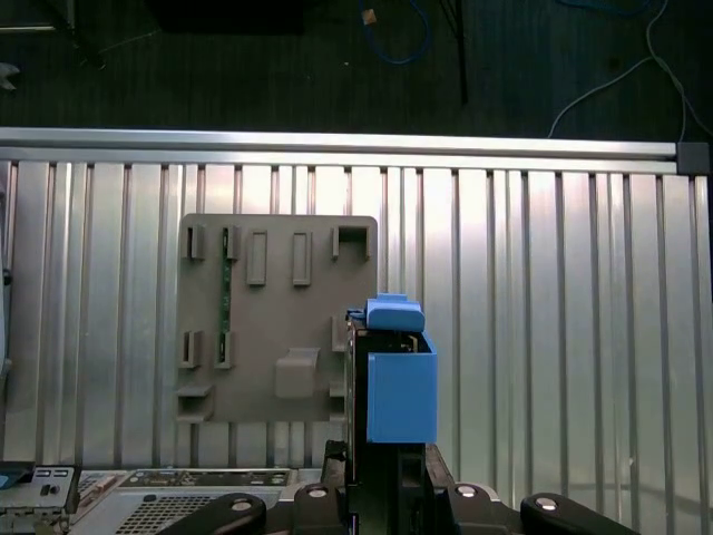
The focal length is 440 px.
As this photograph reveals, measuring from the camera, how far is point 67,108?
4.228 feet

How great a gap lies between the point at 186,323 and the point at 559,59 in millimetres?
1416

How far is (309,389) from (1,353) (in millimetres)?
320

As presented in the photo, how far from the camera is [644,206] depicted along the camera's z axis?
19.65 inches

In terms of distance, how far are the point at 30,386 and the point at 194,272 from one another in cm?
20.7

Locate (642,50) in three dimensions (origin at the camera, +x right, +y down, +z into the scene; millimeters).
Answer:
(908, -707, 1386)

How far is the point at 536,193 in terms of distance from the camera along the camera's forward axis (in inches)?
19.43

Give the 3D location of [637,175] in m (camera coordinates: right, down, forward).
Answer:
(0.322, -0.112, 0.500)

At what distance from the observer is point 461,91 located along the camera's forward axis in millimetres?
1339

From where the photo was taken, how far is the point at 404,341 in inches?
5.34

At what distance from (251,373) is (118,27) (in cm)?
134.4

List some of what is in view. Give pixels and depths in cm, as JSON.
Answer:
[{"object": "disk", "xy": [400, 390], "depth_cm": 12.0}]

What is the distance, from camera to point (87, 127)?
4.234 ft

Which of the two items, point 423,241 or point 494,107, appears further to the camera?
point 494,107

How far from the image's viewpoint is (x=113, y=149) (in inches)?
18.59

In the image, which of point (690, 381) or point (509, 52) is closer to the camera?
point (690, 381)

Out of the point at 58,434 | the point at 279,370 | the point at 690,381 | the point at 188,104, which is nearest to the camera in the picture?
the point at 279,370

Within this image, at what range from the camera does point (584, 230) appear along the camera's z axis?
49.4 centimetres
